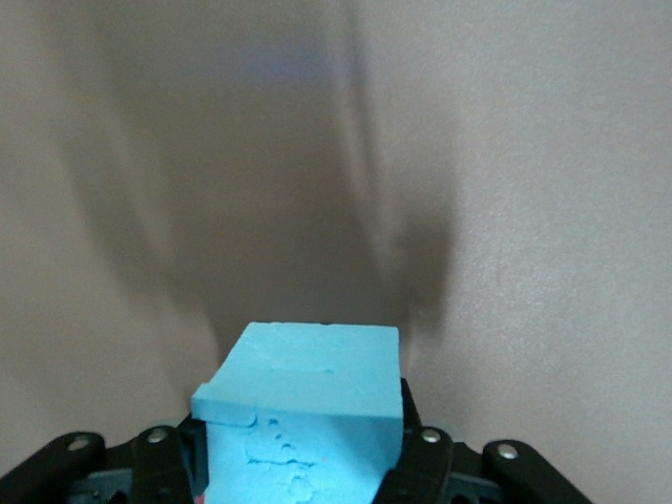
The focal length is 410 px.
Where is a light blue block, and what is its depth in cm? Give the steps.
Pixel: (301, 410)
Edge pixels: (193, 413), (401, 413)
Size in pixels = 401 - 193 = 208 px
True size ≈ 6.0 cm
Distance = focal length * true size / size in pixels = 410 * 6.0 / 208 = 11.8 cm
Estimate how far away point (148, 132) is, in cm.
15.0
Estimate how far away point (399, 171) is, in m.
0.14
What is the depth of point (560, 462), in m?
0.17
